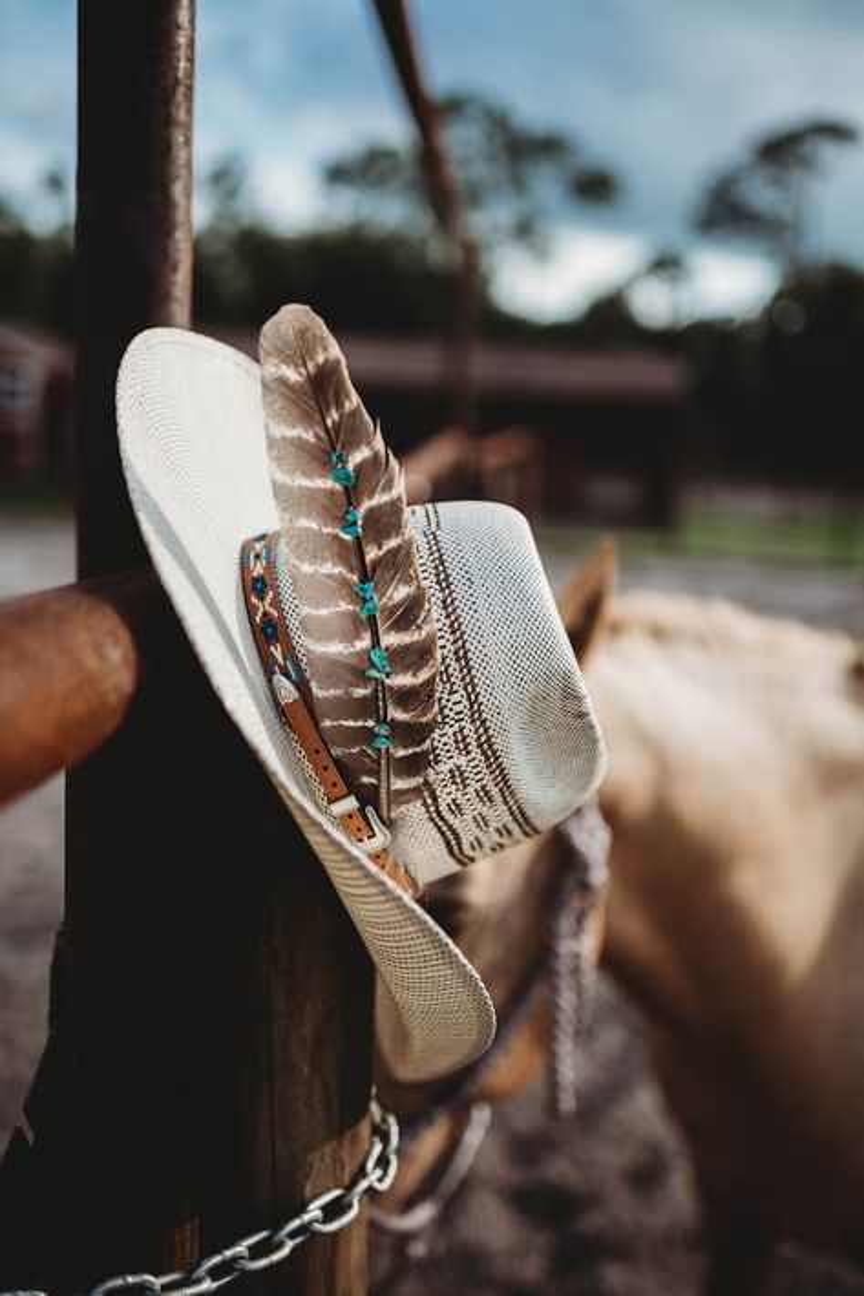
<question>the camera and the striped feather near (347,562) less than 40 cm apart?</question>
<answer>No</answer>
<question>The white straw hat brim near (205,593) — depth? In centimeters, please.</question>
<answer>Around 61.3 cm</answer>
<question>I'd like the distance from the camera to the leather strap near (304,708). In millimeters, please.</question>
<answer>Around 641 mm</answer>
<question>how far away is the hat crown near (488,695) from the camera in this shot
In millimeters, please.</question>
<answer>Around 694 mm</answer>
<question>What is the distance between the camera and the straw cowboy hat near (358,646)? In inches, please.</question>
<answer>Around 24.6 in</answer>
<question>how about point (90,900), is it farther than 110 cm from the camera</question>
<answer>No</answer>
